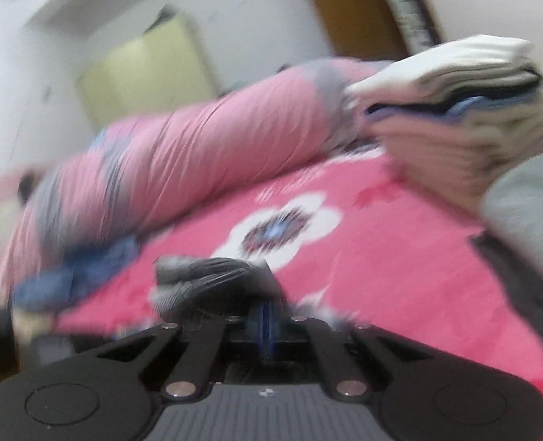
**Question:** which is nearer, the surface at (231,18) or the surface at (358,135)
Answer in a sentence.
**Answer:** Comparing the surface at (231,18) with the surface at (358,135), the nearer to the camera is the surface at (358,135).

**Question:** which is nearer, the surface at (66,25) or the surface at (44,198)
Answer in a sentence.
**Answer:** Comparing the surface at (66,25) with the surface at (44,198), the nearer to the camera is the surface at (44,198).

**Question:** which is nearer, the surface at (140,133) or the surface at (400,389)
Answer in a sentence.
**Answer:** Comparing the surface at (140,133) with the surface at (400,389), the nearer to the camera is the surface at (400,389).

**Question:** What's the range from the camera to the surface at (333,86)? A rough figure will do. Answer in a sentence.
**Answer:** The surface at (333,86) is at a depth of 722 millimetres.

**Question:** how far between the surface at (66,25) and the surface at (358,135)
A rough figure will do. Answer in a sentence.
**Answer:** From the surface at (66,25) to the surface at (358,135) it is 2918 millimetres.

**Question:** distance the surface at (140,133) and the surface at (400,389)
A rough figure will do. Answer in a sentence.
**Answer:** The surface at (400,389) lies at a distance from the surface at (140,133) of about 822 millimetres.

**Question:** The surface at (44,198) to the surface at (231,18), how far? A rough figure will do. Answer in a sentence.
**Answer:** In the real scene, the surface at (44,198) and the surface at (231,18) are separated by 2227 millimetres, point to point.

